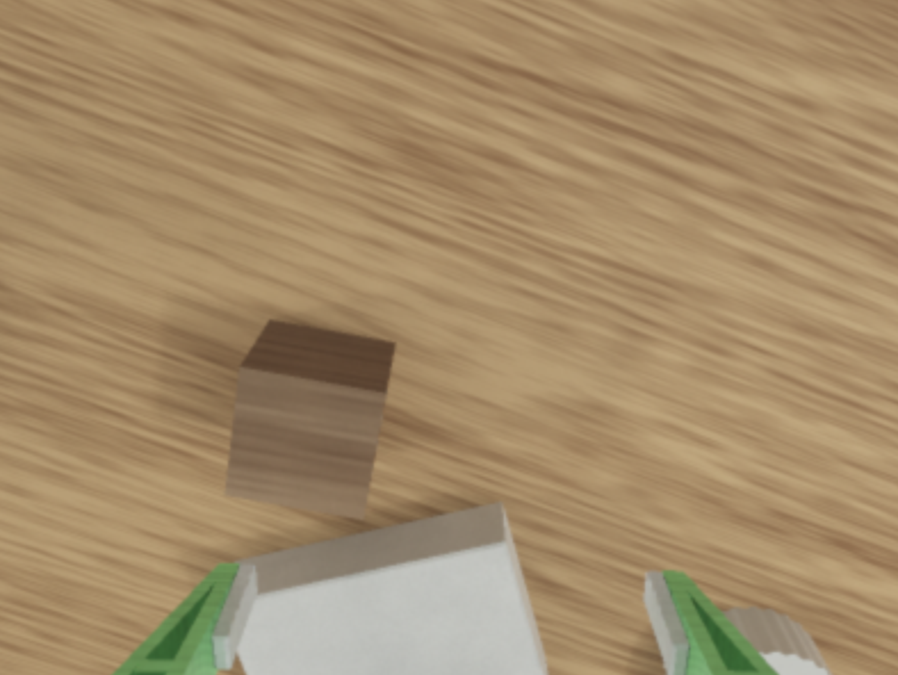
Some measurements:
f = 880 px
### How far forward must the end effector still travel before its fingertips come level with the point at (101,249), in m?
0.107 m

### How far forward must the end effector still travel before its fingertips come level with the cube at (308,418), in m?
0.073 m

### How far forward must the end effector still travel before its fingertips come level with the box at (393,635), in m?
0.086 m

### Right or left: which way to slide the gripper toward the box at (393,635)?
Left

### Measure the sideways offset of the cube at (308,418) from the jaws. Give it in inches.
Left 1.3 in

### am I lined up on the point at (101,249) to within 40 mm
No

